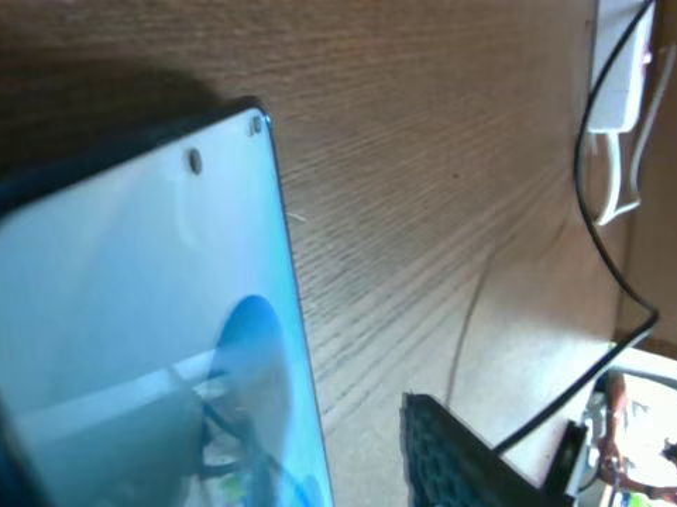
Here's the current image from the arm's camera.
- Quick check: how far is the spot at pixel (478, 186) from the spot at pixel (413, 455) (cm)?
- around 14.4 cm
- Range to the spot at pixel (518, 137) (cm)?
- around 23.6 cm
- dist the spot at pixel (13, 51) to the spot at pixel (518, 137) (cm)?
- around 22.3 cm
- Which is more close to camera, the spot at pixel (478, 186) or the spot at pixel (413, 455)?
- the spot at pixel (413, 455)
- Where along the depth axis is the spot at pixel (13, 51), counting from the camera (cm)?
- around 6.2 cm
